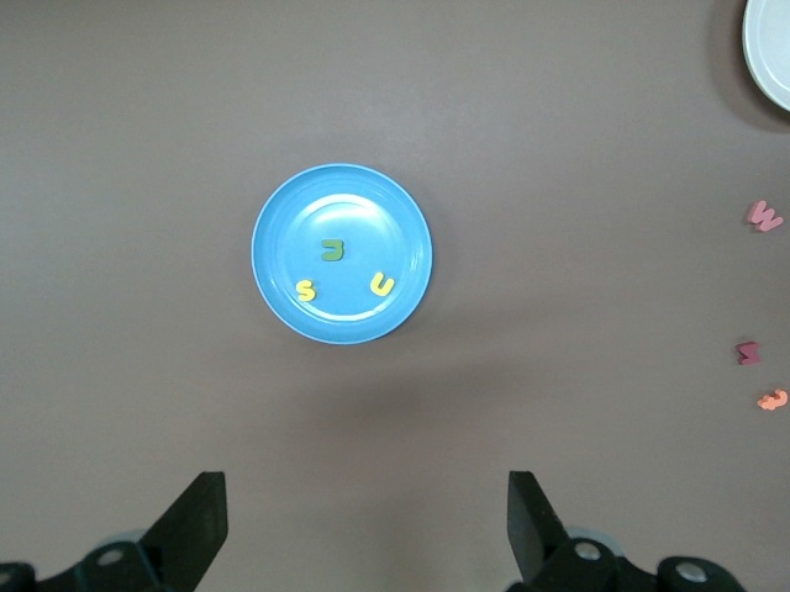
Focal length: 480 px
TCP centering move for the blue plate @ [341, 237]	Left: 55 millimetres / up: 101 millimetres.
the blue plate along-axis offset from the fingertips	384 millimetres.
